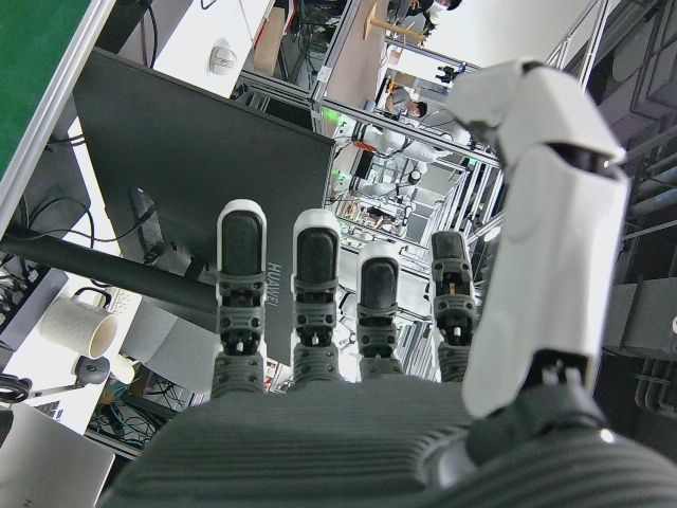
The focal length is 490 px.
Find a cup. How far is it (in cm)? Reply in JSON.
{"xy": [83, 327], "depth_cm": 82.2}
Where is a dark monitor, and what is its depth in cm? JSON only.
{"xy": [175, 147], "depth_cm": 56.2}
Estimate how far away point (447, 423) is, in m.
0.10
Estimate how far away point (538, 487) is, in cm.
7.6
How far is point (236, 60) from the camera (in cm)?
116.4
